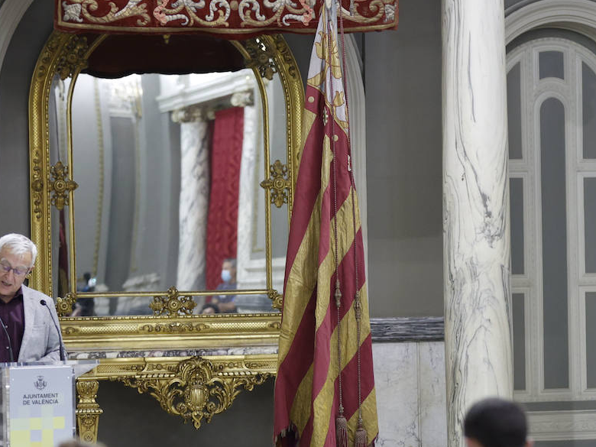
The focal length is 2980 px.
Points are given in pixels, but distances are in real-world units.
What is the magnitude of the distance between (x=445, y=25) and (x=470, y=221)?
1.10 m

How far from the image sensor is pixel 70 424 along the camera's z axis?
1008cm

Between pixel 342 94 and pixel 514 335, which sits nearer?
pixel 342 94

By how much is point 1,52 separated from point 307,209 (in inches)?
173

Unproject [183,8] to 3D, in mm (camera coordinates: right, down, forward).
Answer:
(-605, -1138, 15796)

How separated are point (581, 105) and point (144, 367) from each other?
3604 mm

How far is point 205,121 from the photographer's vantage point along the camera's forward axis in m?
18.4

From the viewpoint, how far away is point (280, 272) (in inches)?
722

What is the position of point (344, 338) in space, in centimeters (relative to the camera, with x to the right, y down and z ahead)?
(21, 53, 1373)

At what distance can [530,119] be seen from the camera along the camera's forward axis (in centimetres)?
1899

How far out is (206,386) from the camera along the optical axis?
17.4m

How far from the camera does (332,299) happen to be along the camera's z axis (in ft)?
45.3

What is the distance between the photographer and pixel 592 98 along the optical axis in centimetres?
1909

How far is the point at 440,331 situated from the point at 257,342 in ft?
3.99

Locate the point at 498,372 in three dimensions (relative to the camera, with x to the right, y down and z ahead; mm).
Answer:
(1082, 804, 16047)

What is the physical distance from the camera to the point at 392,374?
59.7 feet

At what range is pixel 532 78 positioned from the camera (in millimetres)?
19006

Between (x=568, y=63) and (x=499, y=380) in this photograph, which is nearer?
(x=499, y=380)

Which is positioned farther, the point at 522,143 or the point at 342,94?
the point at 522,143

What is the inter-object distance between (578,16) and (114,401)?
3.80 meters

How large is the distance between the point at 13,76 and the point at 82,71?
424 millimetres
